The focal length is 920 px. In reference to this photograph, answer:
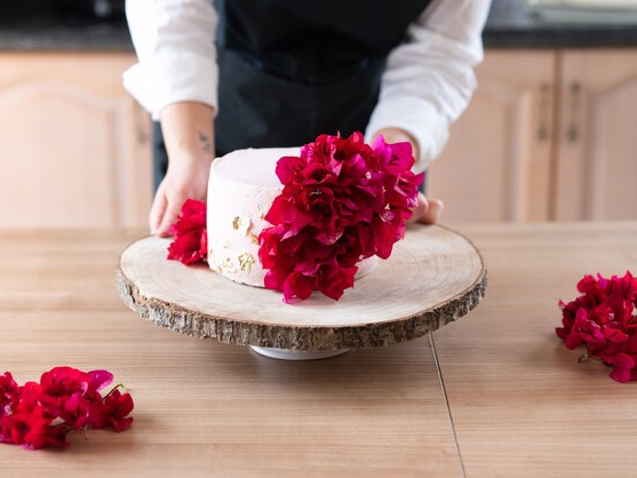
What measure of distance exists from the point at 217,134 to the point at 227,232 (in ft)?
2.44

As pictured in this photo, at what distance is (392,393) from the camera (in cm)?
87

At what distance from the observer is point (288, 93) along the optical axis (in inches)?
62.6

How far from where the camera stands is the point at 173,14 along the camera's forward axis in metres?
1.33

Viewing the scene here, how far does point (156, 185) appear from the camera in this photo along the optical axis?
171cm

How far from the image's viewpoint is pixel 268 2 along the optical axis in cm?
149

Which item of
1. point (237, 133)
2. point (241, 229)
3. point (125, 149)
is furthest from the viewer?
point (125, 149)

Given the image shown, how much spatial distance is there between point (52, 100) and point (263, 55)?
3.19 ft

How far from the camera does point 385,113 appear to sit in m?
1.43

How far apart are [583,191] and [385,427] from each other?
179cm

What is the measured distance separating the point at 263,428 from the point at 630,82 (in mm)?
1872

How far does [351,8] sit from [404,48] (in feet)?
0.37

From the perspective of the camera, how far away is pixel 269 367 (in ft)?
3.07

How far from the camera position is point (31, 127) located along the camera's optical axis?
94.0 inches

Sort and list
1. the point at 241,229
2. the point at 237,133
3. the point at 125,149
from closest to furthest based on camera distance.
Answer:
the point at 241,229
the point at 237,133
the point at 125,149

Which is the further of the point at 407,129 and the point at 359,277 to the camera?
the point at 407,129

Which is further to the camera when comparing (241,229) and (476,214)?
(476,214)

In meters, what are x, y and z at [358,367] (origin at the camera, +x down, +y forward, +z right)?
(0.13, 0.93, 0.04)

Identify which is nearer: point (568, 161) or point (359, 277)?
point (359, 277)

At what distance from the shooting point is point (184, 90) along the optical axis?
1294 millimetres

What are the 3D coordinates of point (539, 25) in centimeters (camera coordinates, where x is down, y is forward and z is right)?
(-59, 257, 61)

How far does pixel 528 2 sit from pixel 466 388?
2251 millimetres

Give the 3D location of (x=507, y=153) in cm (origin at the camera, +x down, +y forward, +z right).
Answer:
(-22, 241, 49)
